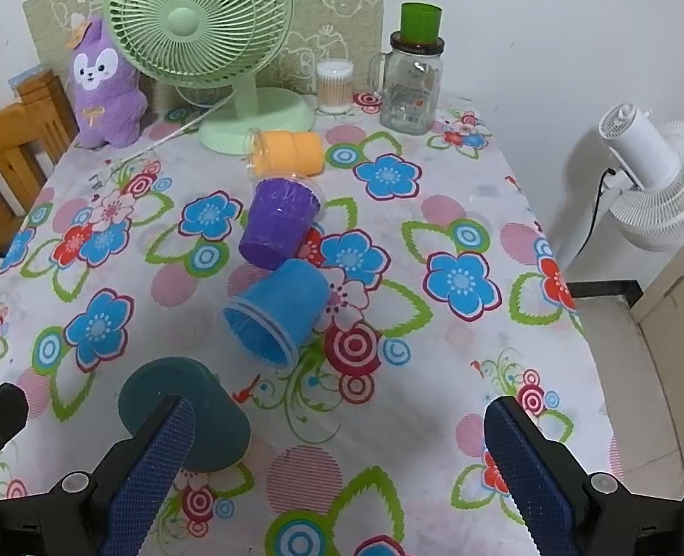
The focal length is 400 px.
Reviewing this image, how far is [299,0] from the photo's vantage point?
49.0 centimetres

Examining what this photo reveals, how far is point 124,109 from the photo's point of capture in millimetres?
502

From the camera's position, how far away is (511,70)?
59.3cm

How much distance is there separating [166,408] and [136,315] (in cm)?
30.6

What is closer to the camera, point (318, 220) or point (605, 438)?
point (605, 438)

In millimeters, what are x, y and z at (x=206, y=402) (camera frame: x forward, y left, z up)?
(209, 77, -71)

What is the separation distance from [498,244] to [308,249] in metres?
0.210

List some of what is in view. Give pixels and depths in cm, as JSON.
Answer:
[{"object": "teal cup", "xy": [215, 422], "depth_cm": 22.0}]

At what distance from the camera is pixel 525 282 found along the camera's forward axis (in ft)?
1.270

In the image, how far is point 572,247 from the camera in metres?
0.757

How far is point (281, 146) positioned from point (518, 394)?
35.1cm

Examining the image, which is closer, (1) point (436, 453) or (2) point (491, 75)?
(1) point (436, 453)

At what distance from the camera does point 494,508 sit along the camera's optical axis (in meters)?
0.255

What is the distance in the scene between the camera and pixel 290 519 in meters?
0.254

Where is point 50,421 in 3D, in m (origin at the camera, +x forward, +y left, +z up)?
(0.285, 0.282, -0.136)

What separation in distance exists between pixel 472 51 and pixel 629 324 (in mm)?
1200

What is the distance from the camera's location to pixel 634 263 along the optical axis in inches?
43.79

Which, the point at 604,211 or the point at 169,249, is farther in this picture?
the point at 604,211
